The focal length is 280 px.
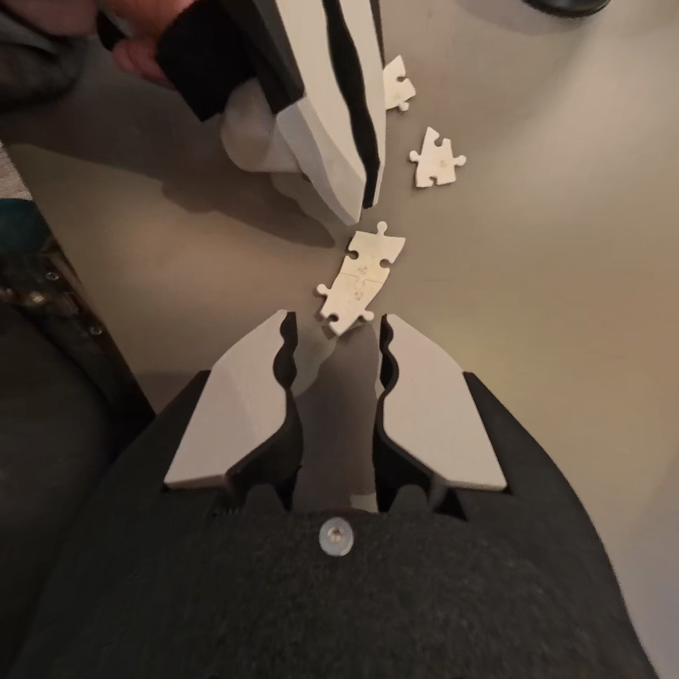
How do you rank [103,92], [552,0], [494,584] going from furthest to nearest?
[552,0]
[103,92]
[494,584]

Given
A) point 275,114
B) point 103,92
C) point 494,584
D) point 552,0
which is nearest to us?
point 494,584

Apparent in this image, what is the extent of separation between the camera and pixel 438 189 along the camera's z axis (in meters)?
0.17

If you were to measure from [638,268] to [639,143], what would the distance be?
9.0cm

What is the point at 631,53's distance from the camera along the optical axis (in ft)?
0.67

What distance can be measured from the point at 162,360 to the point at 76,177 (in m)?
0.12

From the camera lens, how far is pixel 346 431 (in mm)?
148

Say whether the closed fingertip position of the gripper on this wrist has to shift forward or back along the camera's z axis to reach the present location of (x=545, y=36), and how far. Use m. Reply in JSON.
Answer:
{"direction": "forward", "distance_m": 0.057}

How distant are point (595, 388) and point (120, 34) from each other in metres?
0.30

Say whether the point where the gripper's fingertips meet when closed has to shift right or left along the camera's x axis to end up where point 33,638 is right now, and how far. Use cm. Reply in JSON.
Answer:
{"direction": "left", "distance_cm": 4.4}

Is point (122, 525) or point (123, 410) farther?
point (123, 410)

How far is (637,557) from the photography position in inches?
5.78

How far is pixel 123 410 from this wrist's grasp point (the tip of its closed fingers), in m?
0.12

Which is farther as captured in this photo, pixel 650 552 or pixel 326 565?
pixel 650 552

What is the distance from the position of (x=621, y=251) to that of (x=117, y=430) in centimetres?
30.3

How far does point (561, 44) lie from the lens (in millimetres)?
200

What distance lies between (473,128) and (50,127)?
9.96 inches

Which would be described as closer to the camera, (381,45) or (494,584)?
(494,584)

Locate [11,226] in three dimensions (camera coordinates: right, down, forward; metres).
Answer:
(-0.241, -0.083, 0.209)

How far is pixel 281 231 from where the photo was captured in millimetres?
164

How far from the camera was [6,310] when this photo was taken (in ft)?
0.47

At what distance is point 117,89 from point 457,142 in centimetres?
21.0

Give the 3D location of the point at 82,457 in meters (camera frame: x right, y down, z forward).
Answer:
(-0.110, 0.050, 0.122)

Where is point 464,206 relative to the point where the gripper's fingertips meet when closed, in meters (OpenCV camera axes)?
(0.077, -0.071, 0.031)

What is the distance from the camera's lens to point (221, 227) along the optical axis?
0.16 metres

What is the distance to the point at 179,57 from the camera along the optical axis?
0.332ft

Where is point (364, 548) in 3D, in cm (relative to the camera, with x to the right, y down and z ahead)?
(0.4, 3.5, 4.8)
